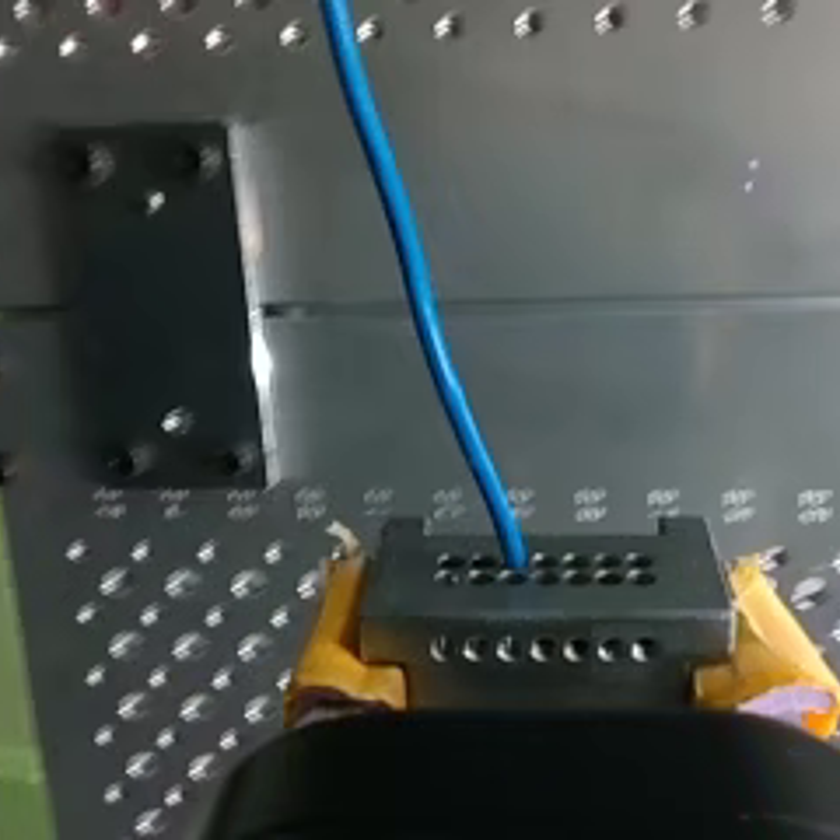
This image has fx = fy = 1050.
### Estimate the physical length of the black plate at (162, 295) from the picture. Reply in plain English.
The true length of the black plate at (162, 295), not its pixel size, is 9.7 cm.

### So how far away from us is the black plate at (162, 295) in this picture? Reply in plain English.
From the lens, the black plate at (162, 295) is about 28.5 cm away.

